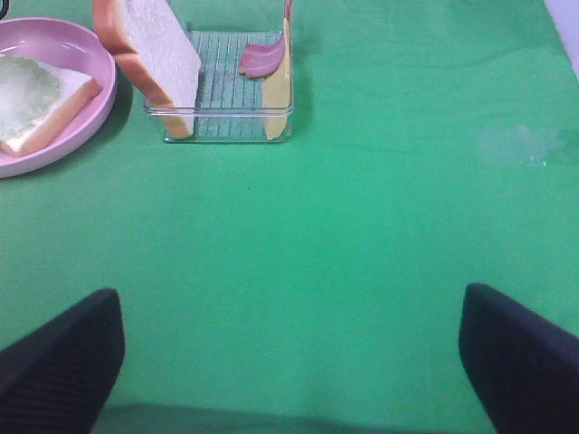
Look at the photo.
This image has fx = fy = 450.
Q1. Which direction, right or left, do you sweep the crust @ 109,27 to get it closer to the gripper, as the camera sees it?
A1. right

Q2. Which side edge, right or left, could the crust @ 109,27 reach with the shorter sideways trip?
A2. left

